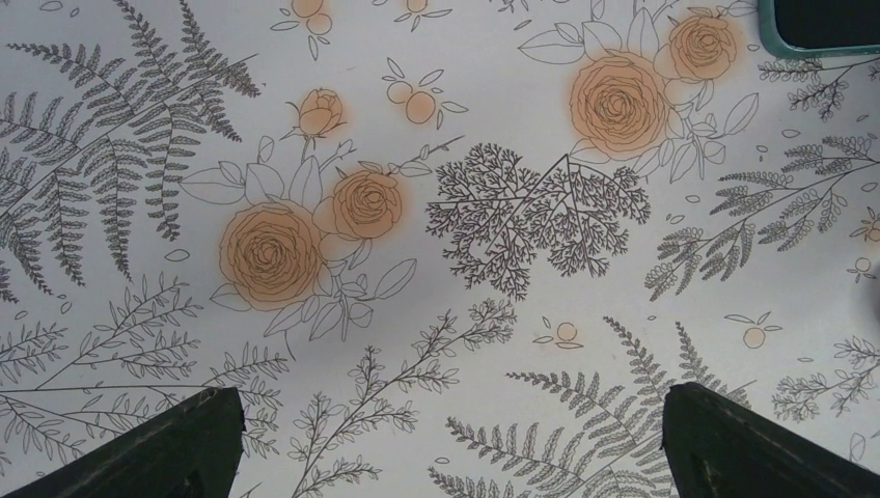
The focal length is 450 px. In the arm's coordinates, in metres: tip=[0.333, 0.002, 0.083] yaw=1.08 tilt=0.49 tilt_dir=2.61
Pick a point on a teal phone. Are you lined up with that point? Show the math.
Teal phone: at (810, 28)
Spot straight below the gripper: (446, 350)
Gap right in the picture: about 0.141 m
Gap up in the picture: about 0.121 m
Picture right, in the arm's axes = (cos(yaw), sin(yaw)) = (cos(1.08), sin(1.08)) = (0.471, 0.882)
Picture up, in the arm's axes = (-sin(yaw), cos(yaw)) = (-0.882, 0.471)
Move = gap right * picture right + gap up * picture up = 0.141 * (0.471, 0.882) + 0.121 * (-0.882, 0.471) = (-0.040, 0.181) m
Goal = tip + move = (0.333, 0.002) + (-0.040, 0.181) = (0.293, 0.183) m
Length of the move = sqrt((-0.040)^2 + 0.181^2) = 0.185 m
Lined up (within 0.02 m)? 0.185 >= 0.02, so no
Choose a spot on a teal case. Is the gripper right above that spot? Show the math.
Teal case: at (777, 46)
Spot straight below the gripper: (446, 350)
Gap right in the picture: about 0.130 m
Gap up in the picture: about 0.115 m
Picture right, in the arm's axes = (cos(yaw), sin(yaw)) = (cos(1.08), sin(1.08)) = (0.471, 0.882)
Picture up, in the arm's axes = (-sin(yaw), cos(yaw)) = (-0.882, 0.471)
Move = gap right * picture right + gap up * picture up = 0.130 * (0.471, 0.882) + 0.115 * (-0.882, 0.471) = (-0.040, 0.169) m
Goal = tip + move = (0.333, 0.002) + (-0.040, 0.169) = (0.293, 0.171) m
Length of the move = sqrt((-0.040)^2 + 0.169^2) = 0.174 m
Lined up (within 0.02 m)? 0.174 >= 0.02, so no
